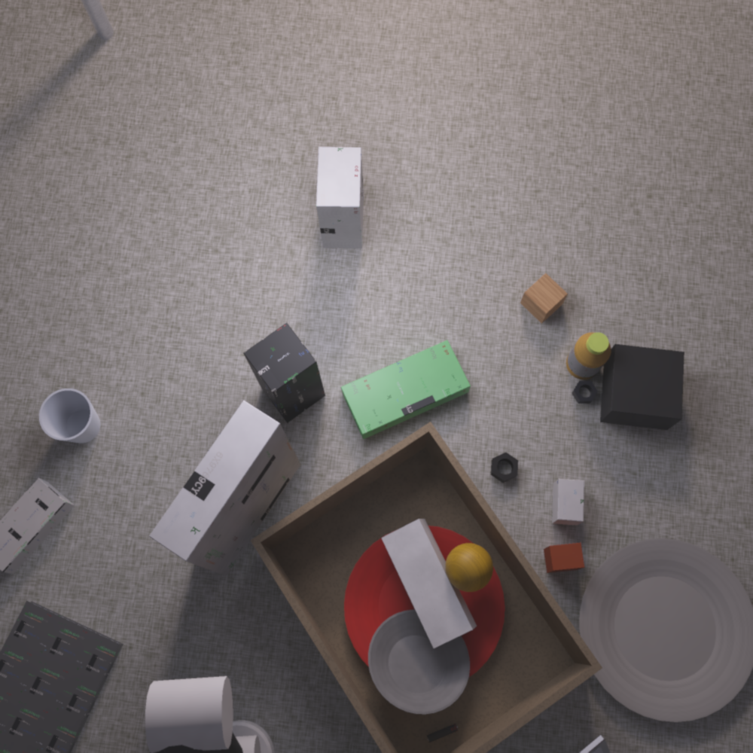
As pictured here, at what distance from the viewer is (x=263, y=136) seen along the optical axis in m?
1.574

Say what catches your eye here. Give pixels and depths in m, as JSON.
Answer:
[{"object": "bottle", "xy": [588, 355], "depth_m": 1.370}, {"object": "block", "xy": [563, 557], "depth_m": 1.328}]

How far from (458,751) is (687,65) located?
1177 millimetres

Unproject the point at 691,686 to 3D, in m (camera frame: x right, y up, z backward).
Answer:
(0.449, -0.441, -1.324)

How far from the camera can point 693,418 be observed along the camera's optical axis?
56.53 inches

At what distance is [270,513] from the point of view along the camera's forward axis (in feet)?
4.608

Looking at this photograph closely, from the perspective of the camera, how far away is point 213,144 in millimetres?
1571

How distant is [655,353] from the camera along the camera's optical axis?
1386 mm

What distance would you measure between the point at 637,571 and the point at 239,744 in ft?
2.021

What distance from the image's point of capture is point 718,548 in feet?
4.537

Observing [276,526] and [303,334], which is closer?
[276,526]

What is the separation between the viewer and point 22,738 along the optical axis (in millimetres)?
1305

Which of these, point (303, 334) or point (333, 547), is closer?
point (333, 547)

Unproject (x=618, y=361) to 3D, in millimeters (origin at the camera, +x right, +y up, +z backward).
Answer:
(360, 23, -1384)

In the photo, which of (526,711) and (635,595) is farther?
(635,595)

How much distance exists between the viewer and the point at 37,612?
1350mm

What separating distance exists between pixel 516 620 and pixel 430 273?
1.824ft

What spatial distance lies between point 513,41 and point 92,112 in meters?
0.736
